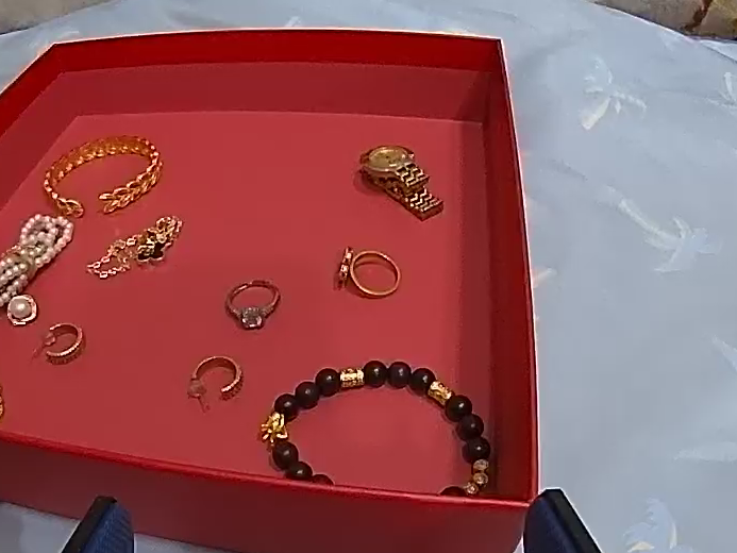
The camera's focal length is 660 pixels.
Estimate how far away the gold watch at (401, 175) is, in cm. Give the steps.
Physical span ≈ 4.0 cm
Edges: (365, 152), (442, 202)
Span in pixels = √((442 - 365)² + (202 - 152)²) = 92 px
Depth = focal length · physical span / span in pixels = 660 · 4.0 / 92 = 28.7 cm
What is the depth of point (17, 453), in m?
0.156
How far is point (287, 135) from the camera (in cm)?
31.8
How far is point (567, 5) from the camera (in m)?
0.338
